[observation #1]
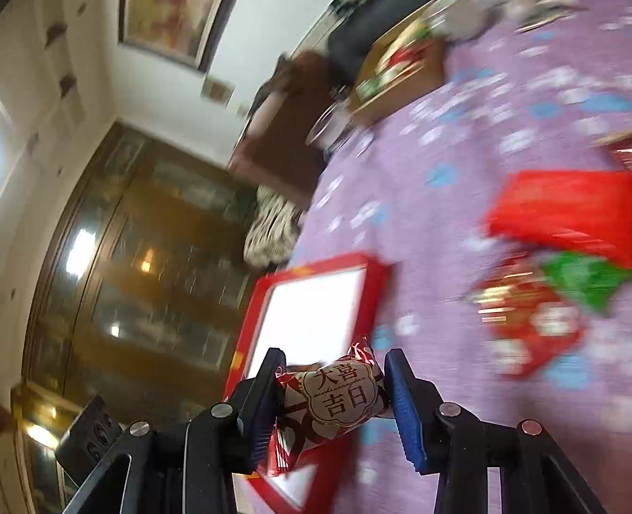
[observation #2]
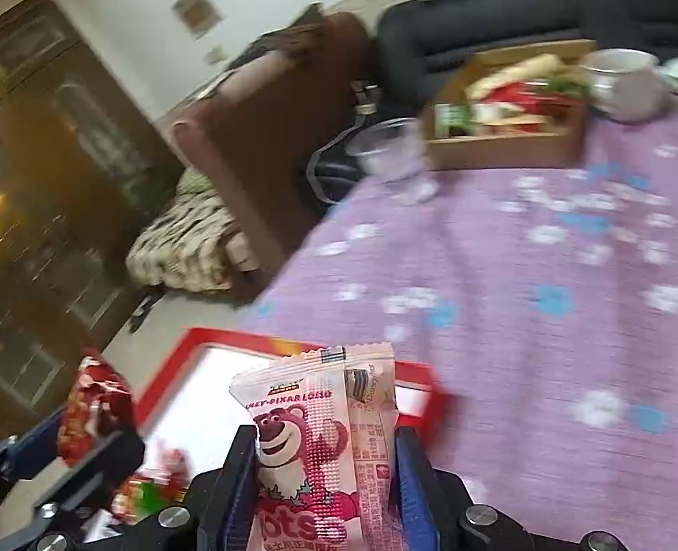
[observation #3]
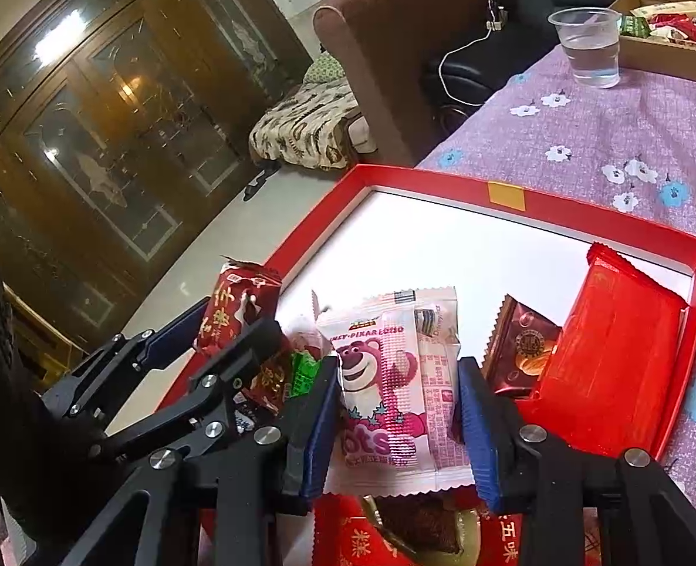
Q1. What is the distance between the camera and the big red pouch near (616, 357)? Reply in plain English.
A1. Relative to the camera, the big red pouch near (616, 357) sits at a depth of 4.2 in.

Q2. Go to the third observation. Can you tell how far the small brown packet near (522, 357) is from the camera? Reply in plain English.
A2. The camera is separated from the small brown packet near (522, 357) by 5.4 in.

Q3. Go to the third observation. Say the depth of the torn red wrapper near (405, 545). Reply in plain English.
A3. The picture puts the torn red wrapper near (405, 545) at a depth of 3.8 in.

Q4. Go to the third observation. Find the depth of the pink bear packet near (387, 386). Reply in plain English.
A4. The pink bear packet near (387, 386) sits 4.1 in from the camera.

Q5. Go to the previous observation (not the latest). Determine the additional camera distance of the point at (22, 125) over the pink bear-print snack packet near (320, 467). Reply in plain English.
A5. Compared with the pink bear-print snack packet near (320, 467), the point at (22, 125) is farther from the lens by 85.0 in.

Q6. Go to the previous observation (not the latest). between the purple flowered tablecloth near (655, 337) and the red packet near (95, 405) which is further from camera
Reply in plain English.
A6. Comparing how far the purple flowered tablecloth near (655, 337) and the red packet near (95, 405) are from the camera, the farther is the purple flowered tablecloth.

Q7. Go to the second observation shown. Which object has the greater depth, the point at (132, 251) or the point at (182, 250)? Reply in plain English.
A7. Of the point at (132, 251) and the point at (182, 250), the more remote from the camera is the point at (132, 251).

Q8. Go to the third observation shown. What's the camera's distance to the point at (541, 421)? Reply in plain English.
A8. The depth at the point at (541, 421) is 3.9 in.

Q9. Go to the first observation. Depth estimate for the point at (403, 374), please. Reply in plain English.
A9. The picture puts the point at (403, 374) at a depth of 3.5 in.

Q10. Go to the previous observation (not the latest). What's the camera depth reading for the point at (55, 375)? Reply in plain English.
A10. The distance from the camera to the point at (55, 375) is 97.7 in.

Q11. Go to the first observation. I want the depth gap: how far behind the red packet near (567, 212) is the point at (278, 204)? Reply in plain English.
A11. From the camera, the point at (278, 204) is more distant than the red packet near (567, 212) by 88.8 in.

